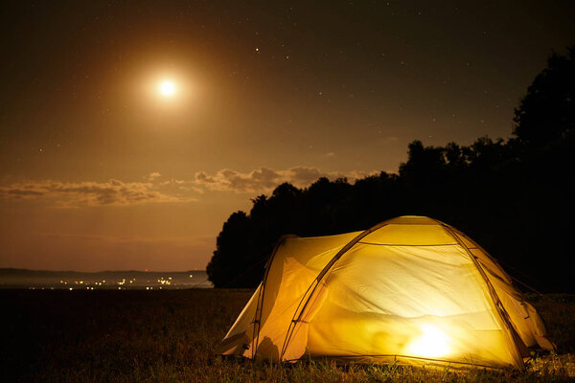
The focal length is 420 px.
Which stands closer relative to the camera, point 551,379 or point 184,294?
point 551,379

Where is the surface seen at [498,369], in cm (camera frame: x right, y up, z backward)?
(302, -254, -606)

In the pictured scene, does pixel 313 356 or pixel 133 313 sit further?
pixel 133 313

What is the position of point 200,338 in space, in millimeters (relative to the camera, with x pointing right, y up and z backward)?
(-1847, -3133, -9016)

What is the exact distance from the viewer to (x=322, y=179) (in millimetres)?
71812

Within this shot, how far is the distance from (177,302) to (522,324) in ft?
48.0

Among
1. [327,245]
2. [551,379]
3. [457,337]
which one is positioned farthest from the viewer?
[327,245]

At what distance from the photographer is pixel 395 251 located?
723cm

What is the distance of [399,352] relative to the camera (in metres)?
6.46

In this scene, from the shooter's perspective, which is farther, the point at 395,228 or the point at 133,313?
the point at 133,313

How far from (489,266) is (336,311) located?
10.1 feet

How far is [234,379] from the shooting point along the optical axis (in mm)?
5707

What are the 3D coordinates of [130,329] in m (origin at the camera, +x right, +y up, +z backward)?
(-3.97, -3.51, -10.73)

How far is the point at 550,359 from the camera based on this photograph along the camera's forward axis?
691 centimetres

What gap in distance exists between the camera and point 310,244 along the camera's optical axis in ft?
26.6

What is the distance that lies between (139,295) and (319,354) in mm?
19943

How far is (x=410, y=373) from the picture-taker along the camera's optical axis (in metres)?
5.77

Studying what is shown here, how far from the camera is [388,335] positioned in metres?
6.63

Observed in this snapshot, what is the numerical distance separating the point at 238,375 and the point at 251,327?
143 cm

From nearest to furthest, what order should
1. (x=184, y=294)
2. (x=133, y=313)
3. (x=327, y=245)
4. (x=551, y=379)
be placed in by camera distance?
(x=551, y=379), (x=327, y=245), (x=133, y=313), (x=184, y=294)

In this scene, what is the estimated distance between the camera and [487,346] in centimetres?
632

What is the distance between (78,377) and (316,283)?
3.84 metres

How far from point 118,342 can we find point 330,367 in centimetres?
498
